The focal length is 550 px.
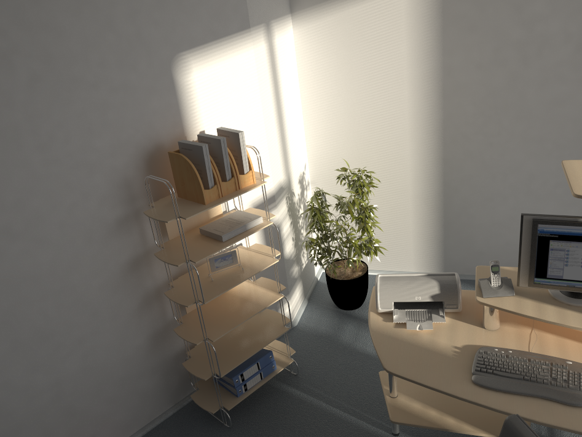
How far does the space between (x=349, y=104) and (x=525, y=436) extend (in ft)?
9.41

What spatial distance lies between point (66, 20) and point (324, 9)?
1.94 m

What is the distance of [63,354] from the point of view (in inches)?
112

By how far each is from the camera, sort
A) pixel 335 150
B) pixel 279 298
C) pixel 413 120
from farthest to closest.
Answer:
pixel 335 150 → pixel 413 120 → pixel 279 298

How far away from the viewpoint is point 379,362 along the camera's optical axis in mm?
3615

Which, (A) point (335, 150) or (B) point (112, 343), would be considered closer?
(B) point (112, 343)

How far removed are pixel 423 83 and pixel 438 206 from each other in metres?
0.96

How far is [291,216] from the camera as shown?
4.02m

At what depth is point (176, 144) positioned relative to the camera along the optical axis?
305cm

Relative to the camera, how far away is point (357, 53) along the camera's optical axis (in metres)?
3.91

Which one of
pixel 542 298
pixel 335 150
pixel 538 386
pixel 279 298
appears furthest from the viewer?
pixel 335 150

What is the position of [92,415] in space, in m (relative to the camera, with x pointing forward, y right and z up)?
(3.04, -1.10, -1.10)

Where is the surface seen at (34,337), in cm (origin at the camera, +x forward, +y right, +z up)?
(271, -127, -59)

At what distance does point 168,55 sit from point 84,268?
120 centimetres

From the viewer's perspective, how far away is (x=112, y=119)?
9.04 feet

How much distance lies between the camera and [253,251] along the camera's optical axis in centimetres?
337

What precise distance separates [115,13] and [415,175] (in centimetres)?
245

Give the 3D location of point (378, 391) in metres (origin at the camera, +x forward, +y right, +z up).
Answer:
(3.38, 0.54, -1.07)

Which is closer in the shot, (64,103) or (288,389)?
(64,103)

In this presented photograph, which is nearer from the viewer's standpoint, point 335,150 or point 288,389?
point 288,389

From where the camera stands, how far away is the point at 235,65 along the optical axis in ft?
10.6

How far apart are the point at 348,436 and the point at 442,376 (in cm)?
94

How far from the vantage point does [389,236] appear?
4.46 metres
